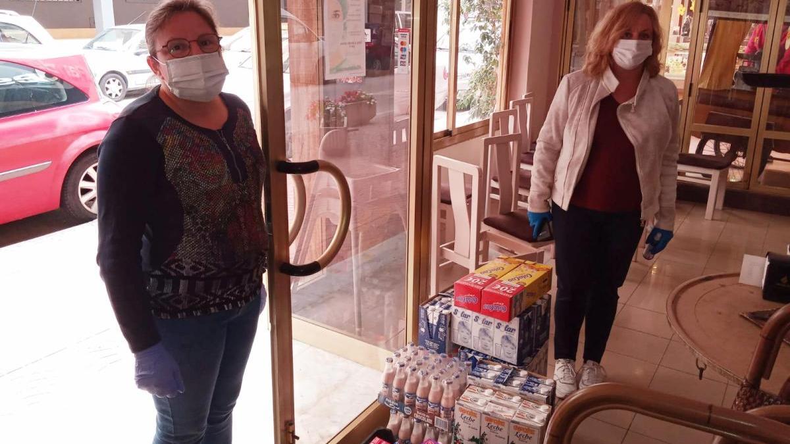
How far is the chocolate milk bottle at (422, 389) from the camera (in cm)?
194.5
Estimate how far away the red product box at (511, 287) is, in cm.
210.6
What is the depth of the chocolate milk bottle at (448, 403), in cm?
189.6
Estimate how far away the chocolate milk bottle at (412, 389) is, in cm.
197.1
